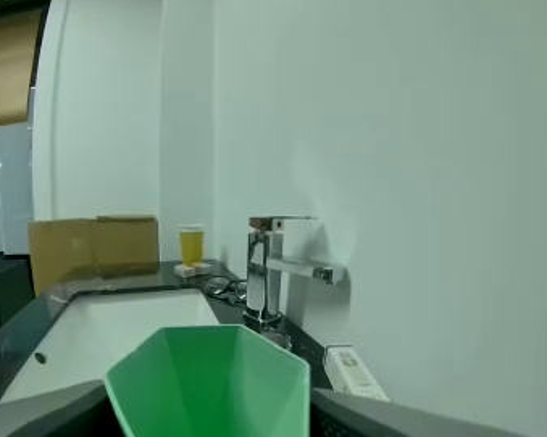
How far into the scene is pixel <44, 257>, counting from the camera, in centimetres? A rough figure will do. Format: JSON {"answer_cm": 80}
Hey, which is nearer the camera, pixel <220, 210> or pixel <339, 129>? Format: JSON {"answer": "pixel <339, 129>"}
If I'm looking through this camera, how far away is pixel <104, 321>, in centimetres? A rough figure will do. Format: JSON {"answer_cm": 35}
